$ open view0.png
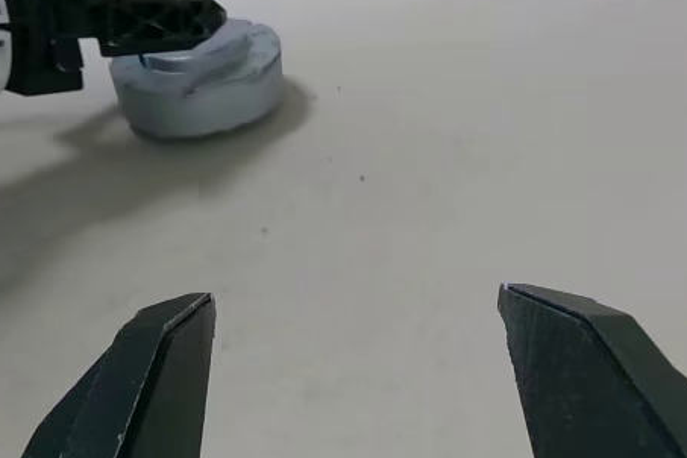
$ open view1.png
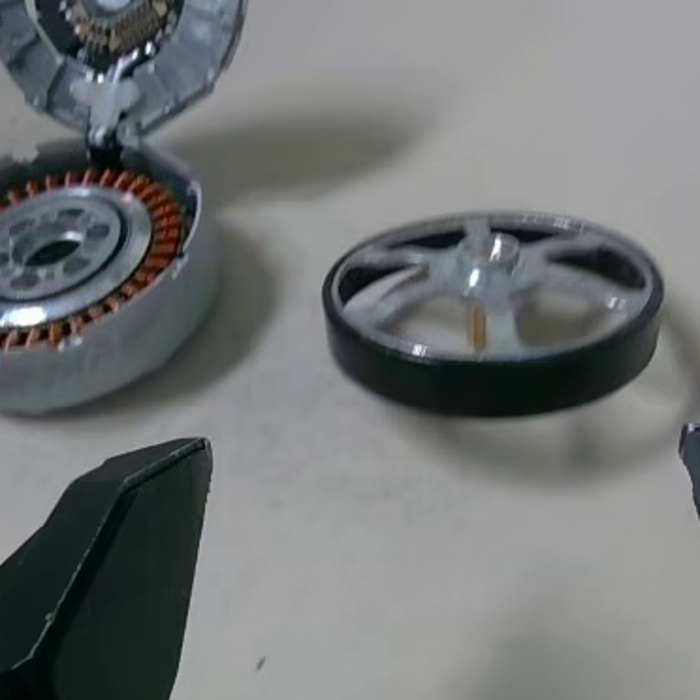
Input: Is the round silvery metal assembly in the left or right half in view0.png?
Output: Left
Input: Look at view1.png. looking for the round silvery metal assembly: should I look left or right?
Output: Right
